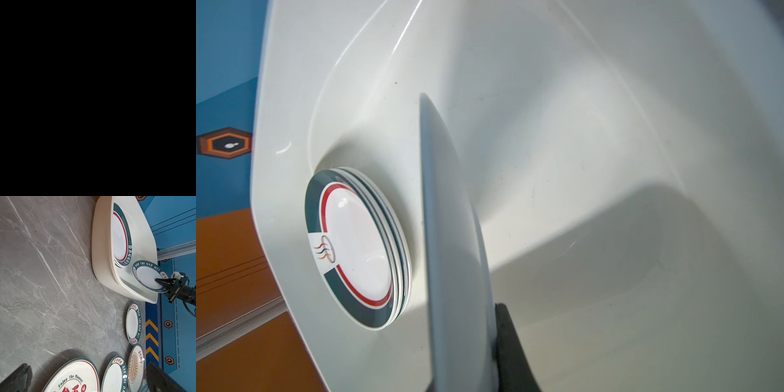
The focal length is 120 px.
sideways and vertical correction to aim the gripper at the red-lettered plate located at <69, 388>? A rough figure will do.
left by 42 mm / down by 212 mm
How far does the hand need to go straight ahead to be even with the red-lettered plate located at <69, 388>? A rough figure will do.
109 mm
